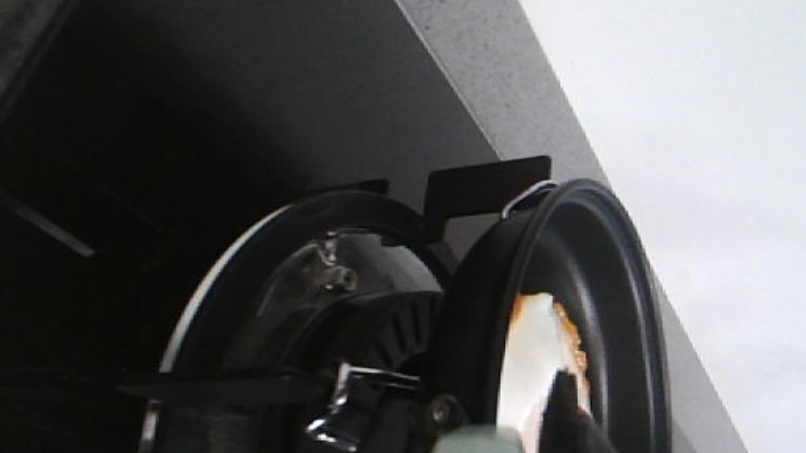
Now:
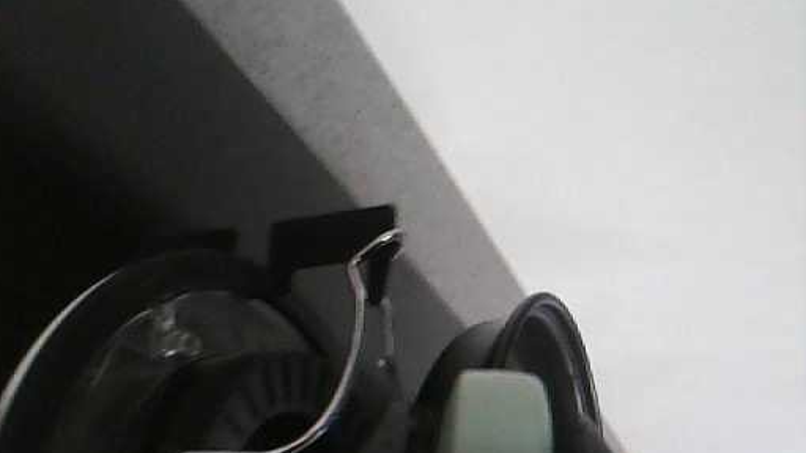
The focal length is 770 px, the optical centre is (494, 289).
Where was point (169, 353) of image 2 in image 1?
[328, 286]
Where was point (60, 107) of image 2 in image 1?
[248, 45]
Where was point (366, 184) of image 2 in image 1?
[511, 147]
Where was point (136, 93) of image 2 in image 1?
[313, 38]
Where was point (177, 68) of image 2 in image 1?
[350, 17]
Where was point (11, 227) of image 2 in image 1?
[202, 152]
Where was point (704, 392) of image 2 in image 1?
out of view
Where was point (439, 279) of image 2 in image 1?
hidden
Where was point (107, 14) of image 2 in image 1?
out of view
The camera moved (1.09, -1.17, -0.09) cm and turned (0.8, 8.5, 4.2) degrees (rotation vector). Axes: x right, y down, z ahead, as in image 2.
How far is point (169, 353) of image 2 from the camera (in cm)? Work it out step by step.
In image 1: (328, 286)
Lens distortion: small
Without the rotation = (328, 286) rotated by (-0.8, -8.5, -4.2) degrees = (204, 314)
Disparity in y = 314 - 353 = -39 px
Pixels from centre = 314 - 289 = 25 px
Depth = (focal length * move down - pixels from centre * move ahead) / disparity = (770 * (-1.17) - 25 * (-0.09)) / (-39) = (-900.9 - (-2.25)) / (-39) = -898.65 / (-39) = 23.0 cm
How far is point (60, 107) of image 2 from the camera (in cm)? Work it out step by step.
In image 1: (248, 45)
Lens distortion: small
Without the rotation = (248, 45) rotated by (-0.8, -8.5, -4.2) degrees = (98, 66)
Disparity in y = 66 - 107 = -41 px
Pixels from centre = 66 - 289 = -223 px
Depth = (focal length * move down - pixels from centre * move ahead) / disparity = (770 * (-1.17) - (-223) * (-0.09)) / (-41) = (-900.9 - 20.07) / (-41) = -920.97 / (-41) = 22.5 cm
